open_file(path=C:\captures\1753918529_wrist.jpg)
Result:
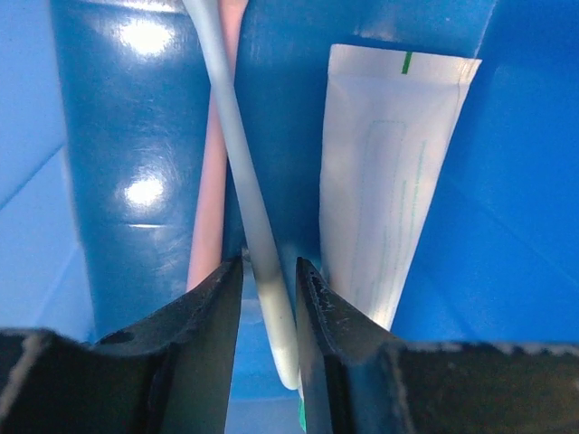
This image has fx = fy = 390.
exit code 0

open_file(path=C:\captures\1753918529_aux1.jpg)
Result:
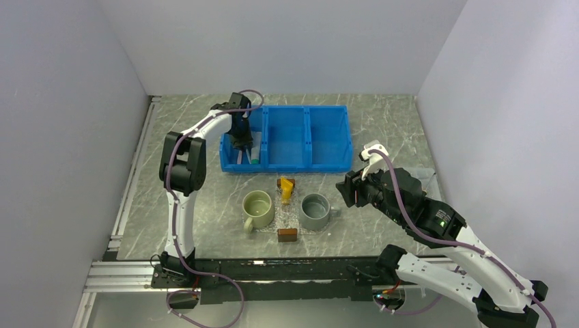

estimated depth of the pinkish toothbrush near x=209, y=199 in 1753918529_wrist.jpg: 12.8 centimeters
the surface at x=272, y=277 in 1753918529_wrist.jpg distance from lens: 13.2 centimeters
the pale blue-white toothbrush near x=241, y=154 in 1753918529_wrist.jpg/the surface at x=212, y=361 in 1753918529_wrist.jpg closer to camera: the surface at x=212, y=361 in 1753918529_wrist.jpg
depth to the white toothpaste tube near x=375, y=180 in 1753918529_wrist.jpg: 11.9 centimeters
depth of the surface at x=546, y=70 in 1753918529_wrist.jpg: 10.2 centimeters
